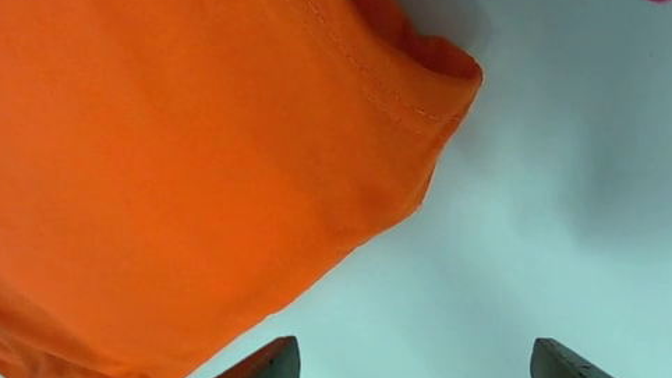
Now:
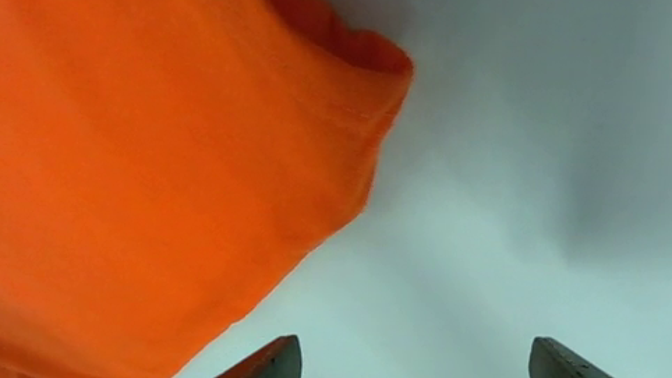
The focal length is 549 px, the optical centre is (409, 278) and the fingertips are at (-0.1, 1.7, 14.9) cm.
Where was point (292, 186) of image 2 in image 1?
[347, 184]
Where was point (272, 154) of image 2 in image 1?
[332, 151]
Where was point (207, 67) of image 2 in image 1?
[276, 65]
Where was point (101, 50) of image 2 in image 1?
[171, 45]
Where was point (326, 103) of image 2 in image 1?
[398, 104]
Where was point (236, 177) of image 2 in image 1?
[291, 173]
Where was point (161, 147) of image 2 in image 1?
[219, 140]
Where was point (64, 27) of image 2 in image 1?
[138, 22]
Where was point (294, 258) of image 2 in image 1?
[340, 253]
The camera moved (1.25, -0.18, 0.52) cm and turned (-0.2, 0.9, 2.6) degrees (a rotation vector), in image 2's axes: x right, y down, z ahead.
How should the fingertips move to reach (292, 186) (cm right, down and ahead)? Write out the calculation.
Same point in image 1: (347, 184)
Lens distortion: small
Without the rotation = (347, 184) rotated by (0.2, -0.9, -2.6) degrees = (334, 185)
Parallax in x = 334 - 292 = 42 px
Pixels from centre = 334 - 409 = -75 px
Depth = (focal length · move right - pixels from centre · move ahead) / parallax = (549 · 1.25 - (-75) · 0.52) / 42 = (686.25 - (-39)) / 42 = 725.25 / 42 = 17.3 cm
Right of the camera = (x - centre x) · depth / focal length = (292 - 409) · 17.3 / 549 = -3.7 cm
Down from the camera = (y - centre y) · depth / focal length = (186 - 278) · 17.3 / 549 = -2.9 cm
Offset = (right, down, depth) - fingertips = (-3.7, -2.9, 17.3) - (-0.1, 1.7, 14.9) = (-3.6, -4.6, 2.4) cm
Between the fingers? no
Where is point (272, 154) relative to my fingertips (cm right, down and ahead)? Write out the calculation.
Same point in image 1: (332, 151)
Lens distortion: small
Without the rotation = (332, 151) rotated by (0.2, -0.9, -2.6) degrees = (317, 153)
Parallax in x = 317 - 272 = 45 px
Pixels from centre = 317 - 409 = -92 px
Depth = (focal length · move right - pixels from centre · move ahead) / parallax = (549 · 1.25 - (-92) · 0.52) / 45 = (686.25 - (-47.84)) / 45 = 734.09 / 45 = 16.3 cm
Right of the camera = (x - centre x) · depth / focal length = (272 - 409) · 16.3 / 549 = -4.1 cm
Down from the camera = (y - centre y) · depth / focal length = (154 - 278) · 16.3 / 549 = -3.7 cm
Offset = (right, down, depth) - fingertips = (-4.1, -3.7, 16.3) - (-0.1, 1.7, 14.9) = (-4.0, -5.4, 1.4) cm
Between the fingers? no
